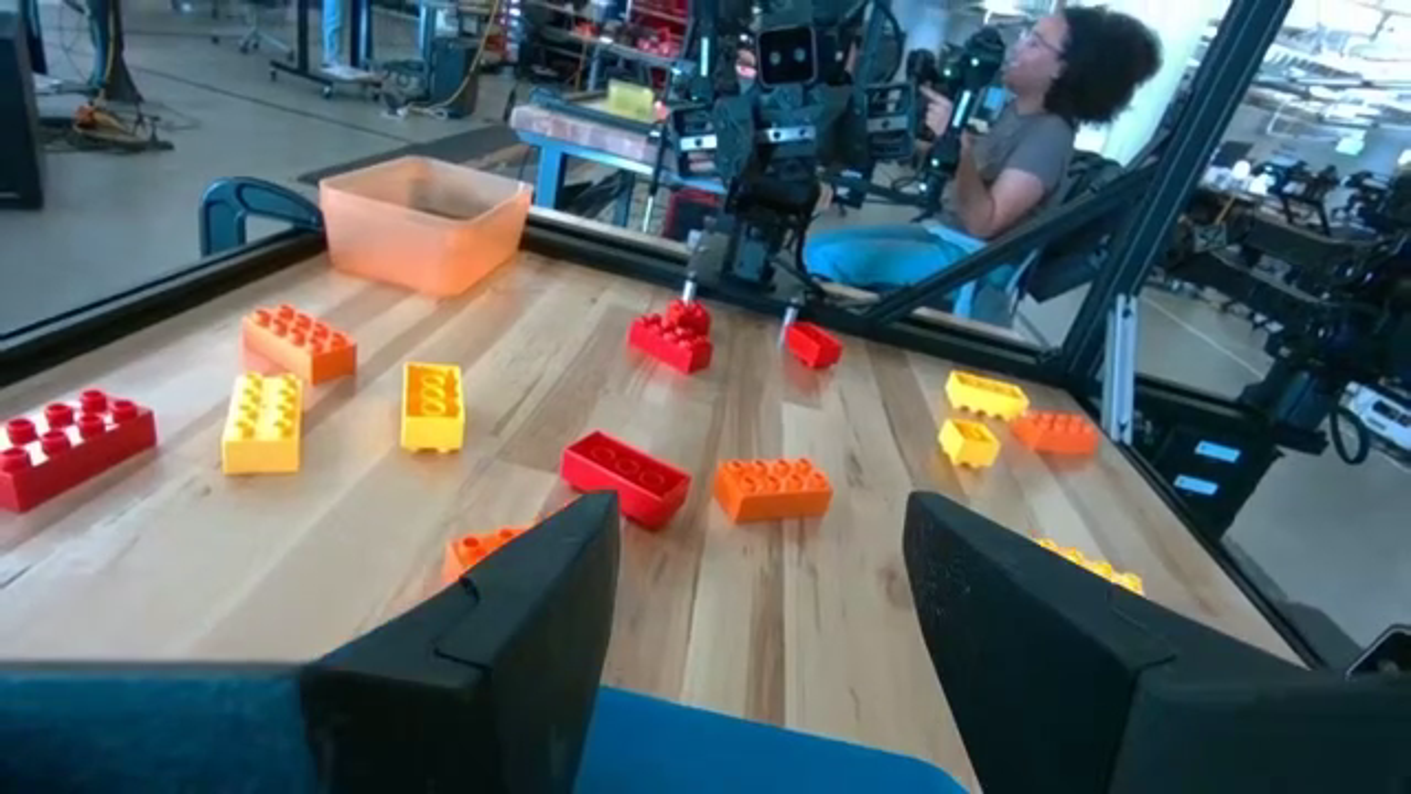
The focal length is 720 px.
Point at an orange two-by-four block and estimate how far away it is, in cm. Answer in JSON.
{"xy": [777, 488], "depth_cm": 40.9}
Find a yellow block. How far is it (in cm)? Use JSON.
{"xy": [261, 420], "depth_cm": 35.0}
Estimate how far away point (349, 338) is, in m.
0.48
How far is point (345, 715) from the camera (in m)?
0.04
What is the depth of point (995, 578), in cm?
8.0
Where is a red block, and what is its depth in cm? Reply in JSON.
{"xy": [80, 437], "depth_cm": 31.1}
